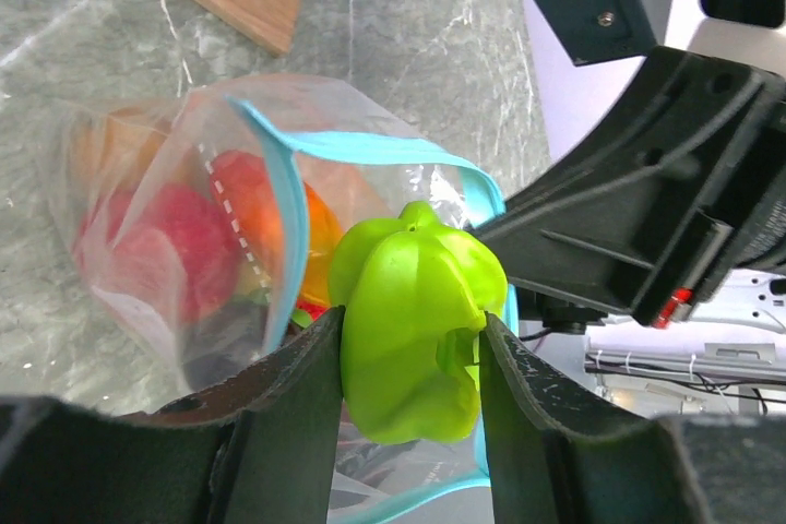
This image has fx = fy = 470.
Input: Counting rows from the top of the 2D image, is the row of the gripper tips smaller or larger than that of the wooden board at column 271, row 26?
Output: The row number is larger for the gripper tips.
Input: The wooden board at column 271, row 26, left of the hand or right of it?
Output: From what I can see, left.
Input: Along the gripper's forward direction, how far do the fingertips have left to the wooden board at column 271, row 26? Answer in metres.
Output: Something like 0.299 metres.
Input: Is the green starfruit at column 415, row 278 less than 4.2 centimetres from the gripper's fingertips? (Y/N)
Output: Y
